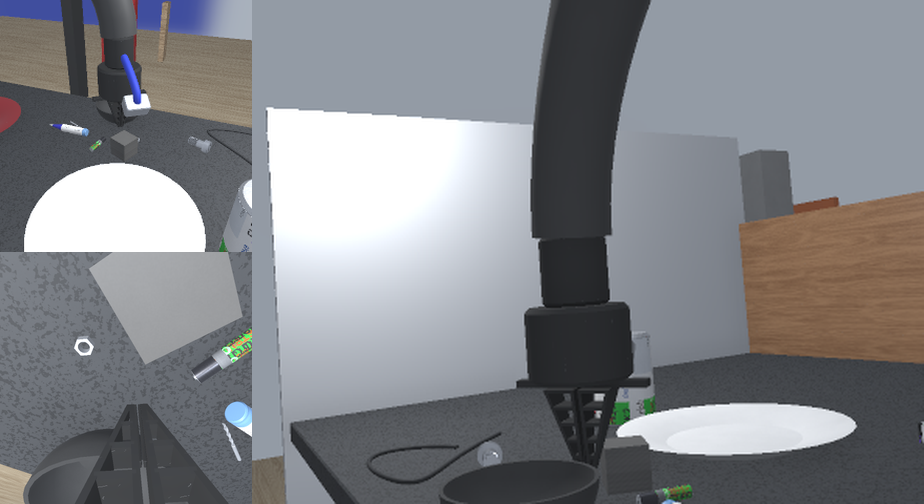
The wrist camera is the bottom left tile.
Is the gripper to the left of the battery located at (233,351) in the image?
yes
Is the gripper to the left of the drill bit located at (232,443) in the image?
yes
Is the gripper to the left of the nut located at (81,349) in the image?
no
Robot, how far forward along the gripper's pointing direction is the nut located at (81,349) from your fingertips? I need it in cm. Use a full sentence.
Along the tool axis, the nut located at (81,349) sits beyond the tool tip by 2.3 centimetres.
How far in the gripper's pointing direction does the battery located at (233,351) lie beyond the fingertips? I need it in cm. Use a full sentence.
The along-axis distance from the fingertips to the battery located at (233,351) works out to 1.5 centimetres.
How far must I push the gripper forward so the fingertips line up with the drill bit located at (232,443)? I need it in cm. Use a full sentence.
The along-axis distance from the fingertips to the drill bit located at (232,443) works out to 1.9 centimetres.
